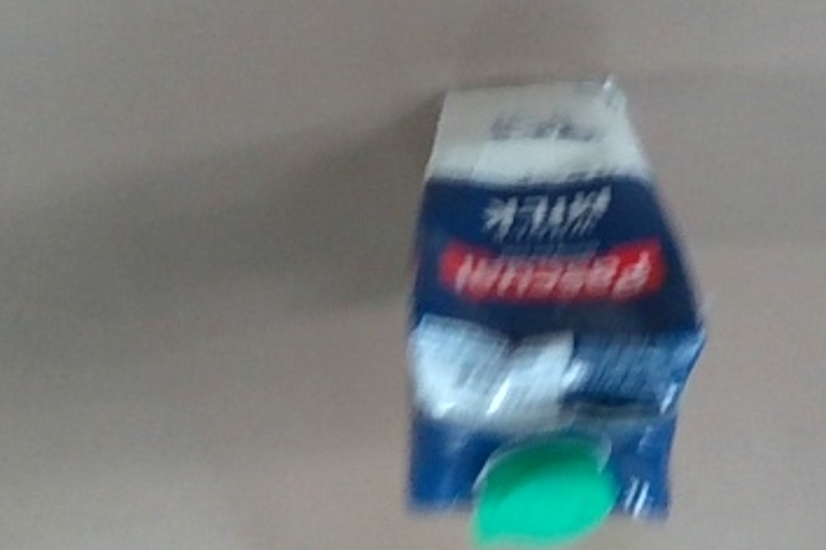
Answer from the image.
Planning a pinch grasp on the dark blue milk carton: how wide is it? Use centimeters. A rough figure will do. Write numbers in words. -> Seven centimetres
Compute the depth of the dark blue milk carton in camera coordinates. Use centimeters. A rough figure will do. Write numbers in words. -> Twenty-one centimetres
